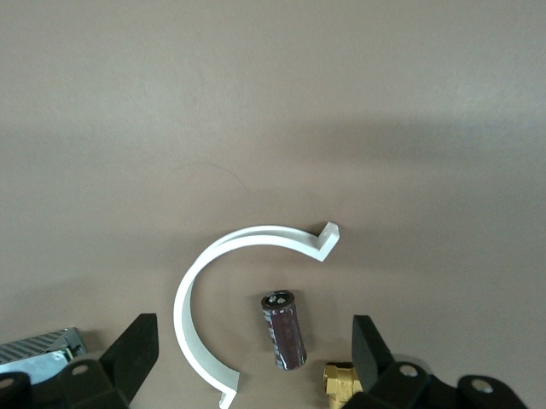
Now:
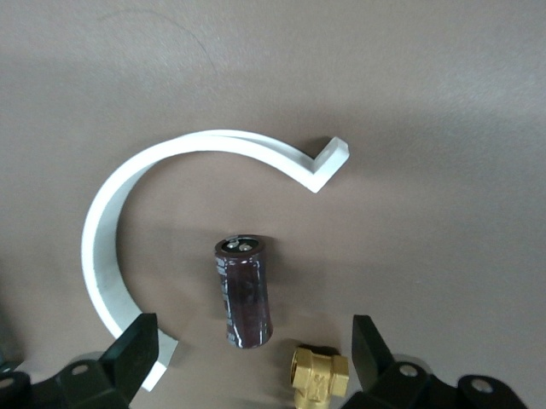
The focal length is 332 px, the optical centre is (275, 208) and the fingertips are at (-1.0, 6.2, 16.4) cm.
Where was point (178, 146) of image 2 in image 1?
[228, 246]
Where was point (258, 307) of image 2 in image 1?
[295, 339]
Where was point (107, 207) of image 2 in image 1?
[188, 289]
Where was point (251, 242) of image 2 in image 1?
[284, 296]
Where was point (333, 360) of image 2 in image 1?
[352, 371]
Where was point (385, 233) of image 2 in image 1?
[373, 277]
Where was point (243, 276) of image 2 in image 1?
[282, 320]
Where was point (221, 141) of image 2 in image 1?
[255, 238]
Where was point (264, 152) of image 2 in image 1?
[284, 241]
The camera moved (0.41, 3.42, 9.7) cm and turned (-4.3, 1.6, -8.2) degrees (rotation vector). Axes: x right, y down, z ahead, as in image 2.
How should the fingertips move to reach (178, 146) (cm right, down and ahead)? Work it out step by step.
Match in image 1: (228, 246)
Lens distortion: small
With the camera's turn undone = (228, 246) rotated by (4.3, -1.6, 8.2) degrees = (216, 213)
Parallax in y = 213 - 146 = 67 px
Pixels from centre = 213 - 208 = 5 px
Depth = (focal length · move down - pixels from centre · move ahead) / parallax = (332 · 3.42 - 5 · 9.7) / 67 = (1135.44 - 48.5) / 67 = 1086.94 / 67 = 16.2 cm
Right of the camera = (x - centre x) · depth / focal length = (178 - 275) · 16.2 / 332 = -4.7 cm
Down from the camera = (y - centre y) · depth / focal length = (146 - 208) · 16.2 / 332 = -3.0 cm
Offset = (right, down, depth) - fingertips = (-4.7, -3.0, 16.2) - (-1.0, 6.2, 16.4) = (-3.7, -9.2, -0.2) cm
Between the fingers? no
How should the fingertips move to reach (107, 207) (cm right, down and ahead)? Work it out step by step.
Match in image 1: (188, 289)
Lens distortion: small
With the camera's turn undone = (188, 289) rotated by (4.3, -1.6, 8.2) degrees = (170, 250)
Parallax in x = 170 - 107 = 63 px
Pixels from centre = 170 - 275 = -105 px
Depth = (focal length · move right - pixels from centre · move ahead) / parallax = (332 · 0.41 - (-105) · 9.7) / 63 = (136.12 - (-1018.5)) / 63 = 1154.62 / 63 = 18.3 cm
Right of the camera = (x - centre x) · depth / focal length = (107 - 275) · 18.3 / 332 = -9.3 cm
Down from the camera = (y - centre y) · depth / focal length = (207 - 208) · 18.3 / 332 = -0.1 cm
Offset = (right, down, depth) - fingertips = (-9.3, -0.1, 18.3) - (-1.0, 6.2, 16.4) = (-8.3, -6.3, 1.9) cm
Between the fingers? no
